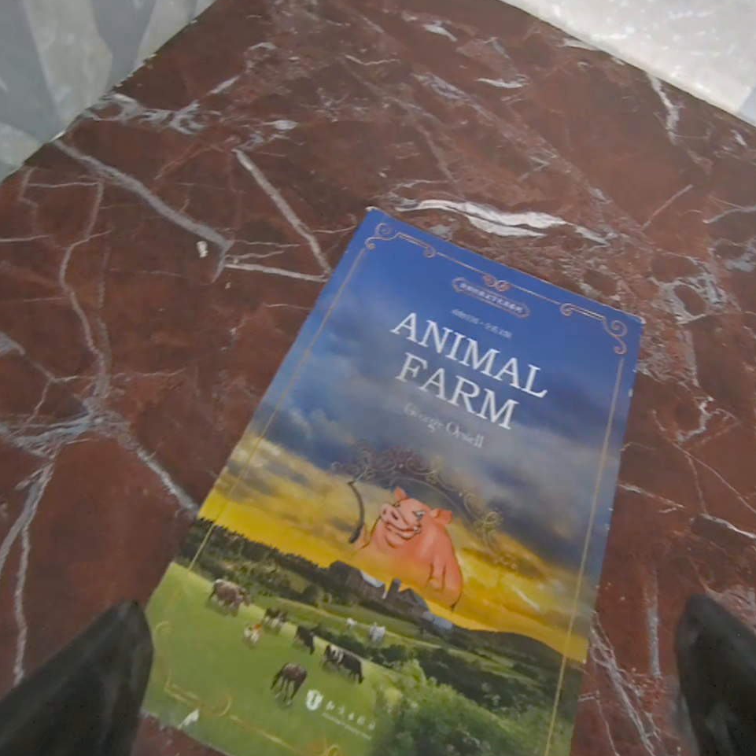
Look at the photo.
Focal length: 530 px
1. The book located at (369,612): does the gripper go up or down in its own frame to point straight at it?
For pointing at the book located at (369,612), the required vertical shift in the gripper's frame is down.
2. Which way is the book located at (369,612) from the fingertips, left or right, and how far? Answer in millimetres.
In the left-right direction, the book located at (369,612) is displaced from the claw by 15 mm to the left.
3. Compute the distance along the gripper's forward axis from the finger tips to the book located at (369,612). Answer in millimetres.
The along-axis distance from the fingertips to the book located at (369,612) works out to 64 mm.
